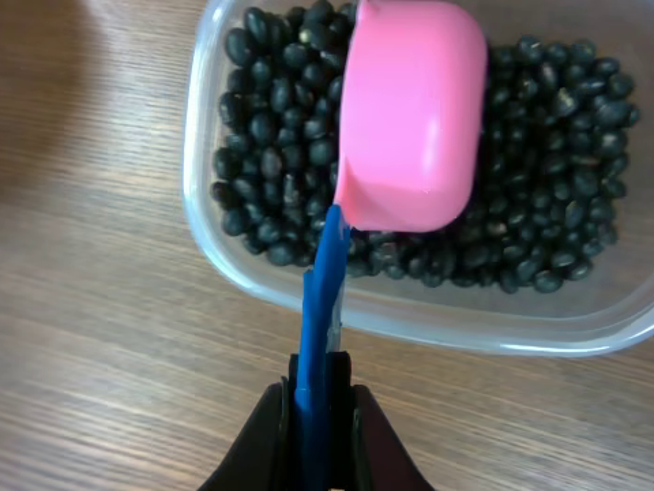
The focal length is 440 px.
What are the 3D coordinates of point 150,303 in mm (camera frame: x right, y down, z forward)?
(-95, 31, 235)

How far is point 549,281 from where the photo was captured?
157 mm

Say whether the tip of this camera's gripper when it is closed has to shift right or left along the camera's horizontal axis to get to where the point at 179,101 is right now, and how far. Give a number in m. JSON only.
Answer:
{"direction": "left", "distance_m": 0.072}

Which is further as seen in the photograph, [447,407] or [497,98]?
[447,407]

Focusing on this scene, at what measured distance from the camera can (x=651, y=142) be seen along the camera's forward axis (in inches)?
7.21

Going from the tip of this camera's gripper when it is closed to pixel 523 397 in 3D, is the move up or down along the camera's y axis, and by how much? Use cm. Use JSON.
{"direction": "down", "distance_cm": 3.6}

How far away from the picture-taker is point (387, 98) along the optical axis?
0.406ft

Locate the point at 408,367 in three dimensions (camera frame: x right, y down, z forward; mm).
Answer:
(39, 59, 213)

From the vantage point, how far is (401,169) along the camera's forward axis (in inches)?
4.96

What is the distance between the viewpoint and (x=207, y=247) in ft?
0.48

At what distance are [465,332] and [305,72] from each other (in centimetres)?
9.6

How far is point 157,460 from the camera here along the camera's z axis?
0.805 ft

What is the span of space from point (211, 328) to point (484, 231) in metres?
0.14

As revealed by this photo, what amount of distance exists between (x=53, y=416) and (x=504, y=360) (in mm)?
253

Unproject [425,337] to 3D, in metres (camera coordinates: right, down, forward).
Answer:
(0.031, 0.029, 0.138)

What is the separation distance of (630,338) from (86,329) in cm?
25.1

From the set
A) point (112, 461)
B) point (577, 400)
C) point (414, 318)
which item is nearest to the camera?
point (414, 318)

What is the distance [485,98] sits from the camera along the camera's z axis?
0.17m

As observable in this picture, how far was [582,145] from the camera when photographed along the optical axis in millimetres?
157

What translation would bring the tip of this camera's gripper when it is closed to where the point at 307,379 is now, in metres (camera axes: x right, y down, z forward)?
(-0.002, -0.010, -0.014)

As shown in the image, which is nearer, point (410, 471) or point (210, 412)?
point (410, 471)

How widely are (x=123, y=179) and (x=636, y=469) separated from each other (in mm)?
283

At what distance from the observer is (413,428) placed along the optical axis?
0.22m

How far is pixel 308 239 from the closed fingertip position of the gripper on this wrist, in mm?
69

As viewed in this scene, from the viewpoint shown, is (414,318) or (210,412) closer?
(414,318)

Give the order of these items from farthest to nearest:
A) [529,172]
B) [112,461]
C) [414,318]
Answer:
[112,461], [529,172], [414,318]

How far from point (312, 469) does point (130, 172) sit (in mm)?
198
